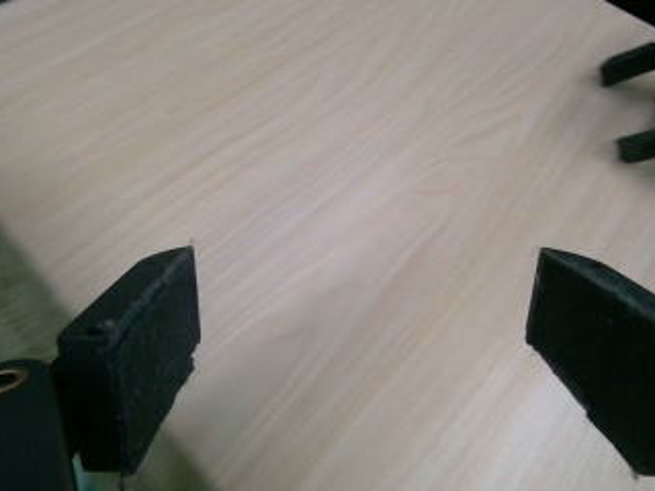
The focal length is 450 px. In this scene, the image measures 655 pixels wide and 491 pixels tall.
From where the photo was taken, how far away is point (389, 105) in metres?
0.341

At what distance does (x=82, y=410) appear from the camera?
0.215ft

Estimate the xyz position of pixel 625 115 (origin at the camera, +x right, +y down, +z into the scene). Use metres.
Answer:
(0.247, -0.108, 0.366)

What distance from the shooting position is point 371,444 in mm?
225

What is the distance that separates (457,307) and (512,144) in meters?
0.148

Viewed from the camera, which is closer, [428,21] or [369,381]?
[369,381]

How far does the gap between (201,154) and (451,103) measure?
0.196 m

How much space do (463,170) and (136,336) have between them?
0.287 metres

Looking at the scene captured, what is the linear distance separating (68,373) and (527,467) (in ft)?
0.776

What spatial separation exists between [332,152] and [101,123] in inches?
6.25

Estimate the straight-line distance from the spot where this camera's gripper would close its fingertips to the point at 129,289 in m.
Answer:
0.057

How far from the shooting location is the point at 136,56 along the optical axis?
0.334 metres

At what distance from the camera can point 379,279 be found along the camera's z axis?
10.61 inches

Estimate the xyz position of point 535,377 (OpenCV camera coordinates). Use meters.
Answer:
(0.118, 0.075, 0.252)

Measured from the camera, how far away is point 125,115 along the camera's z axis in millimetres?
306

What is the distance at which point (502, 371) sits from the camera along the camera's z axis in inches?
9.88

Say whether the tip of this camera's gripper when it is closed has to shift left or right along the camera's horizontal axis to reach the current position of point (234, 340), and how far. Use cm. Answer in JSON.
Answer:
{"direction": "left", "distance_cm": 6.0}

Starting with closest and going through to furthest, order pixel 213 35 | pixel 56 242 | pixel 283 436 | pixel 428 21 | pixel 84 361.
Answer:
pixel 84 361, pixel 283 436, pixel 56 242, pixel 213 35, pixel 428 21

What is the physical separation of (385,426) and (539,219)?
0.177 metres

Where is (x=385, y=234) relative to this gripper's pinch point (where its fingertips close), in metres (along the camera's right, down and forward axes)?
(0.028, -0.015, 0.171)

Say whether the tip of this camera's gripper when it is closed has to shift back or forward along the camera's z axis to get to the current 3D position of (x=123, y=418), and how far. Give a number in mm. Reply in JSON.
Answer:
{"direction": "back", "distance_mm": 47}

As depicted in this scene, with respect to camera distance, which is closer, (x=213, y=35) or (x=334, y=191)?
(x=334, y=191)

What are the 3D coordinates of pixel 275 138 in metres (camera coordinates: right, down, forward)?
(-0.037, -0.075, 0.312)

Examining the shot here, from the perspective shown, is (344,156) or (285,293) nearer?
(285,293)

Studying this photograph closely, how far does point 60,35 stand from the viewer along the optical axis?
336 mm

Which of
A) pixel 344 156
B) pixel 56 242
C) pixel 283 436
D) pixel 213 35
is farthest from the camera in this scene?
pixel 213 35

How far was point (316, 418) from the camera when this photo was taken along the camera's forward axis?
0.228 m
